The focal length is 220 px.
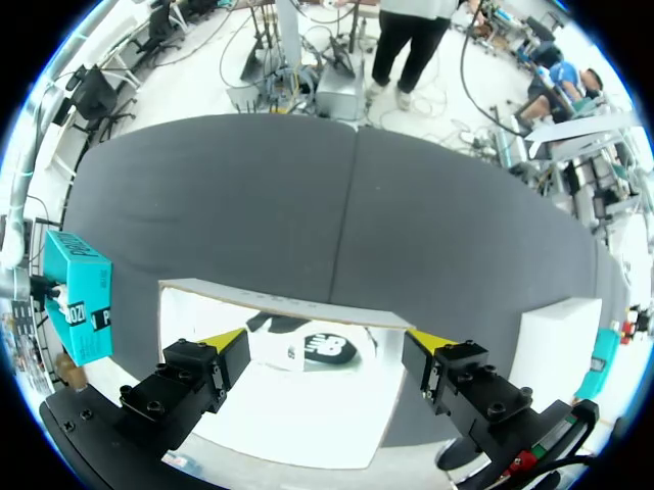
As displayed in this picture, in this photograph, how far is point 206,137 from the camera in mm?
379

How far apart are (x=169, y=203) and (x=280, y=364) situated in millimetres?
396

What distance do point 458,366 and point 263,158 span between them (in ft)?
1.38

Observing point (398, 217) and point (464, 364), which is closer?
point (464, 364)

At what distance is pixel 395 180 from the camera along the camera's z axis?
14.68 inches

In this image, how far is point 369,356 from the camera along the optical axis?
0.810ft

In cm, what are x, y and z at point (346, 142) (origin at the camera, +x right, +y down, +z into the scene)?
(3.4, -21.1, 37.9)

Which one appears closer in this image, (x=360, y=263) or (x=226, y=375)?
(x=226, y=375)

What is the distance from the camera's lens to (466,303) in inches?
13.94

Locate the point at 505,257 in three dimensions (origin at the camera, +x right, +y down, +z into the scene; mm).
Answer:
(392, 15, 363)

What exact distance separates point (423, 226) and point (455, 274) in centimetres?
11.2

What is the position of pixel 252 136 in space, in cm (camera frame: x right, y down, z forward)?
(-15.7, -23.7, 37.9)

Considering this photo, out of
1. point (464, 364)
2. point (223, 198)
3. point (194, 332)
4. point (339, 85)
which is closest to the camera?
point (464, 364)

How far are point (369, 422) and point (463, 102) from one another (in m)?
2.11

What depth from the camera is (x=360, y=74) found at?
87.9 cm

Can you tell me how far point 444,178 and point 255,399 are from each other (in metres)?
0.53

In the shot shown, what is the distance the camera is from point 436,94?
4.026ft

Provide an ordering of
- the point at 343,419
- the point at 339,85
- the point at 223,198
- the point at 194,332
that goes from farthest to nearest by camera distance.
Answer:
the point at 339,85
the point at 223,198
the point at 194,332
the point at 343,419

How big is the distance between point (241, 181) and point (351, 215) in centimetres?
21.5

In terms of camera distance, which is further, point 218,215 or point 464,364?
point 218,215

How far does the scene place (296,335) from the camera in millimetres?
259

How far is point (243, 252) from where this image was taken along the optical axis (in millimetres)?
358

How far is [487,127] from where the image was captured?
1.21 meters
